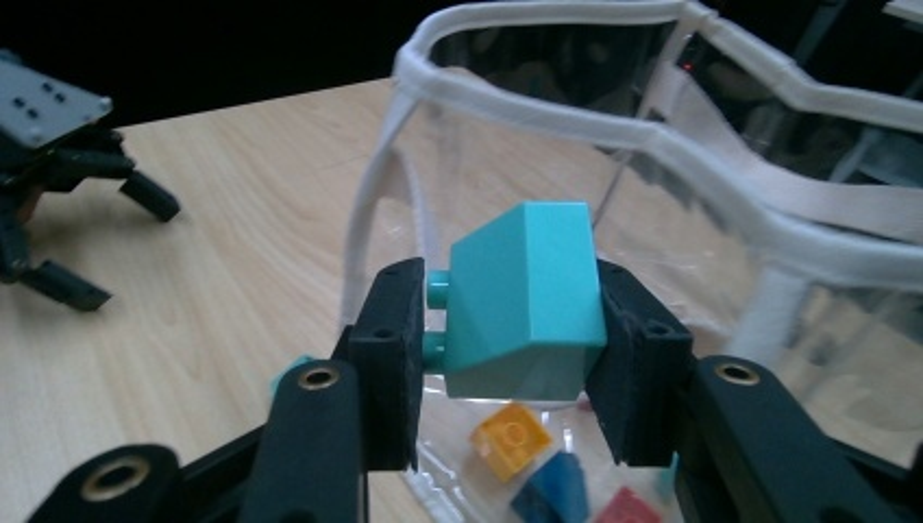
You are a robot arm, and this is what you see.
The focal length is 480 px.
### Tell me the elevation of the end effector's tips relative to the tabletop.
The drop is 19.0 centimetres.

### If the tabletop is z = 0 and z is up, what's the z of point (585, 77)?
Its height is 17.2 centimetres.

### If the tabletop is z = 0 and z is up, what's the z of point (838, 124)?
It's 20.0 centimetres up.

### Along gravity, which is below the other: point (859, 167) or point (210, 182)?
It's point (210, 182).

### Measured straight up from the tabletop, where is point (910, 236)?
Its height is 16.2 centimetres.

